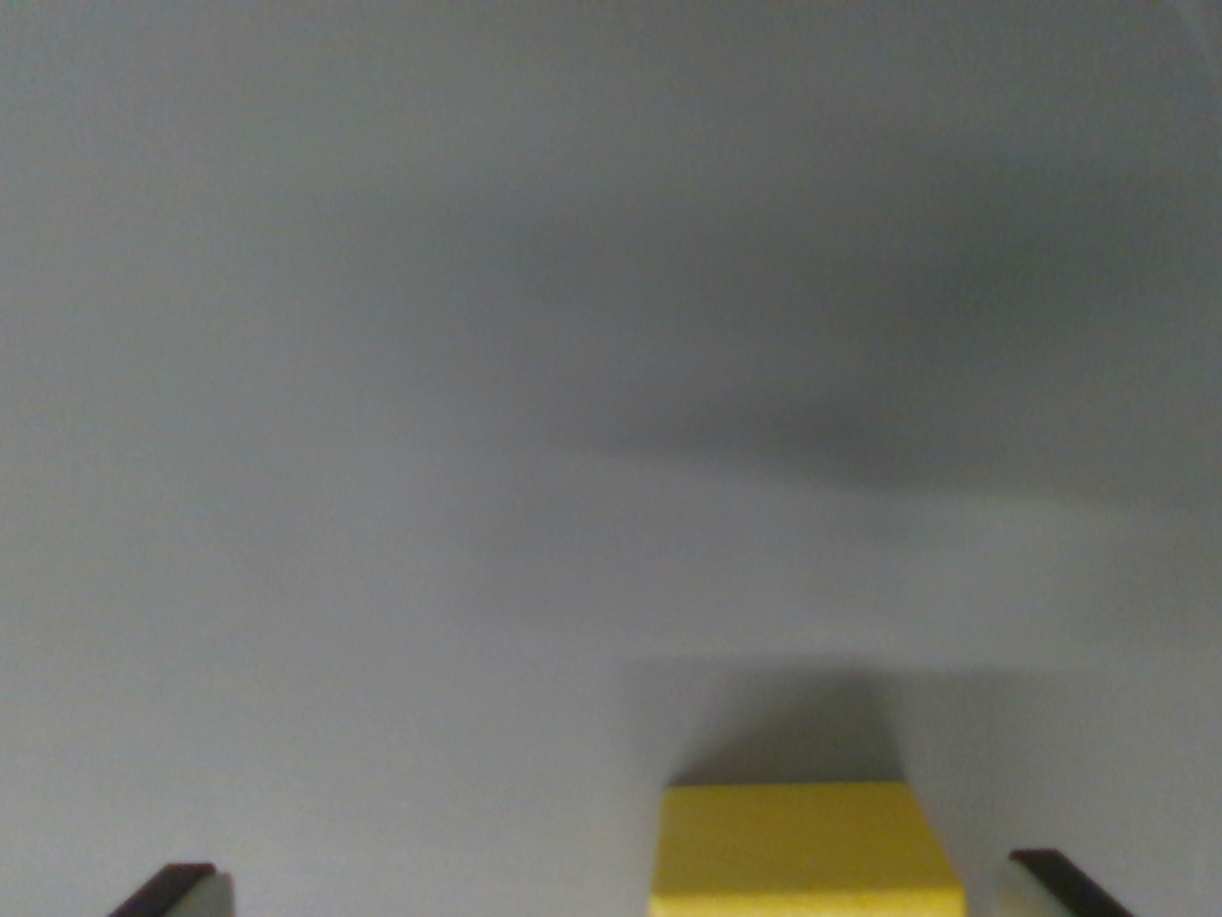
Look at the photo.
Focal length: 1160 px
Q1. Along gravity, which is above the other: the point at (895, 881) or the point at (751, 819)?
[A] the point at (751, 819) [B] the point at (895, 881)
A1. [B] the point at (895, 881)

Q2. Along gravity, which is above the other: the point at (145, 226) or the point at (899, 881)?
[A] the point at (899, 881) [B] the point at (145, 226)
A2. [A] the point at (899, 881)

